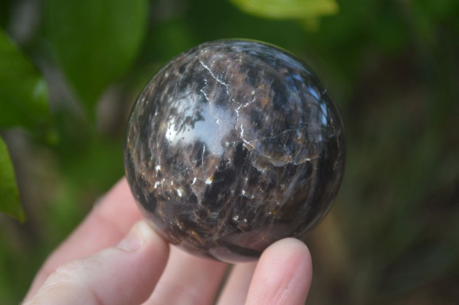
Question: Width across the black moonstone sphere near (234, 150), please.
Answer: Probably around 6.2 cm.

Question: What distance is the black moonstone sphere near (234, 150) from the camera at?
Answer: 19.3 cm.

